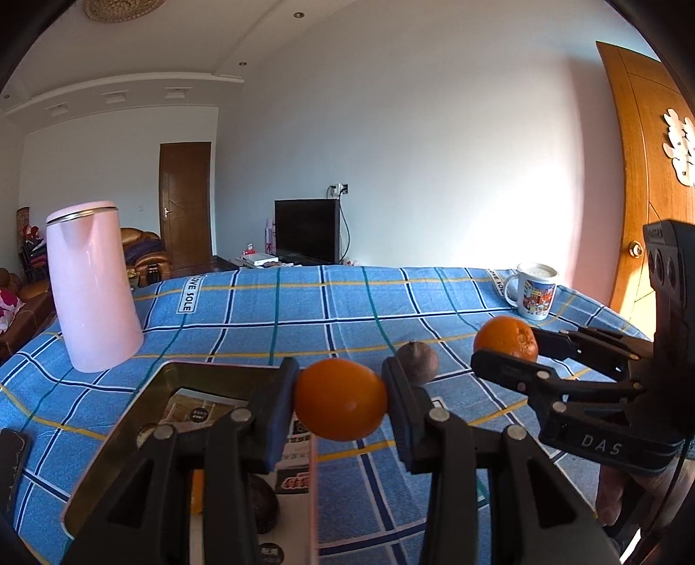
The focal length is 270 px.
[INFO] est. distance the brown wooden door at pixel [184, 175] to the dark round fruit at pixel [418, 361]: 449 cm.
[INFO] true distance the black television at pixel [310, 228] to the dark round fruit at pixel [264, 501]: 183 cm.
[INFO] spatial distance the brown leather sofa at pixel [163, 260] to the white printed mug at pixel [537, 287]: 342 cm.
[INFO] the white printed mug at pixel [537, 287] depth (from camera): 40 cm.
